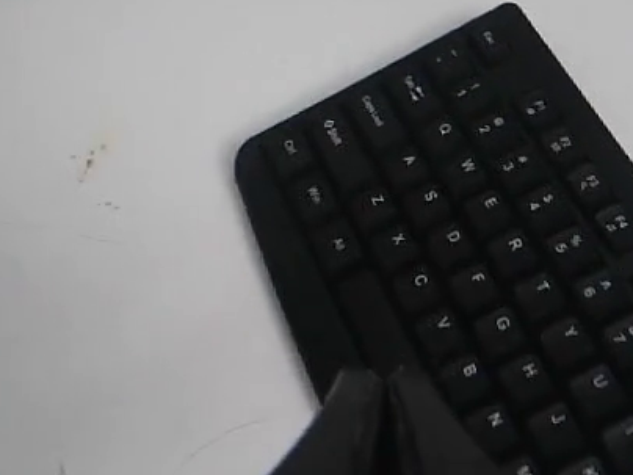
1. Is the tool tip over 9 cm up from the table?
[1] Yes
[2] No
1
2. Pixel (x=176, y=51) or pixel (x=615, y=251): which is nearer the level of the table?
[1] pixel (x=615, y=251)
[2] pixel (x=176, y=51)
2
